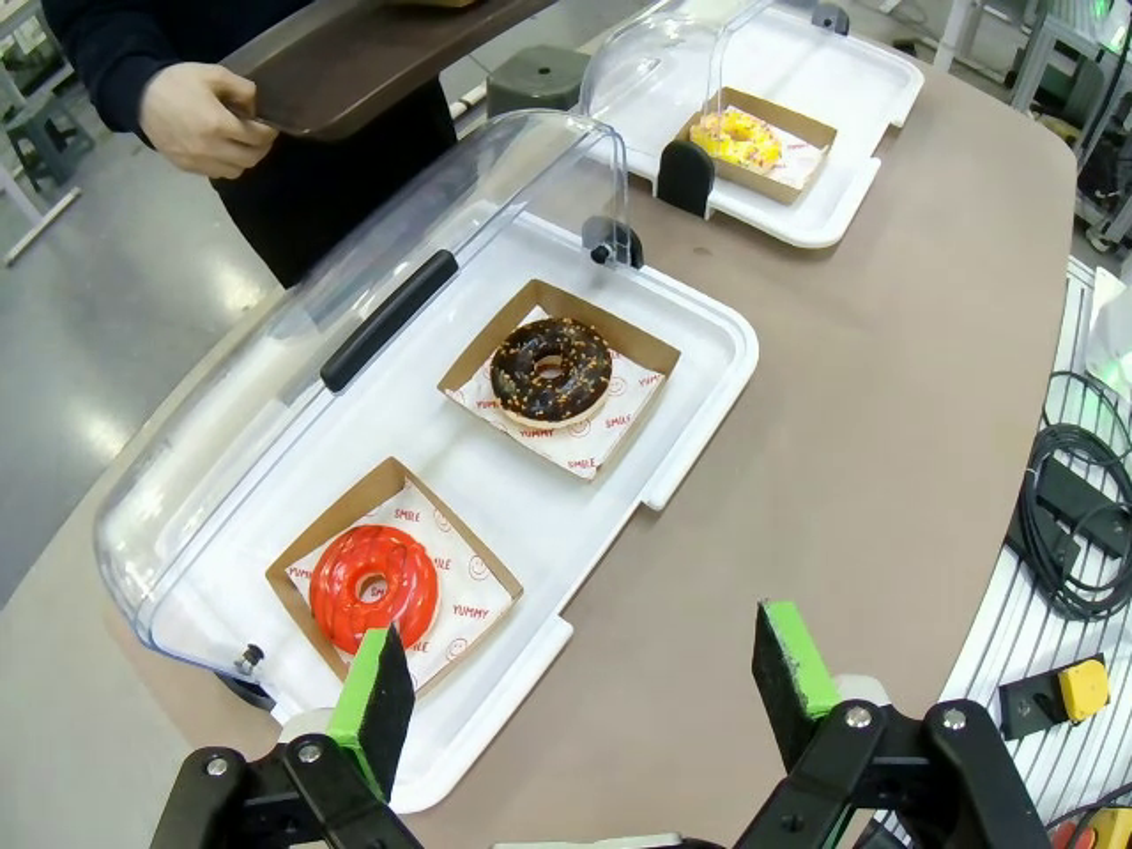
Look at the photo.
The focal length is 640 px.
**Is the chocolate donut at (540,398) narrow enough to fit between the fingers when they open to 4.6 inches? Write 1 for yes and 0 for no.**
1

**Answer right or left: where is the cardboard box at (810,131) relative to the chocolate donut at (540,398) in the photo?**
Right.

**hey, quick one: which side does the red donut at (367,552) need to scoot toward to be centred horizontally in the picture?**
Right.

**Image-space vertical direction of the shallow brown cardboard carton at (627,336) relative to the red donut at (367,552): up or down?**
Up.

**Along the horizontal axis of the image, is the shallow brown cardboard carton at (627,336) left or right of the cardboard box at (810,131)?**
Left.

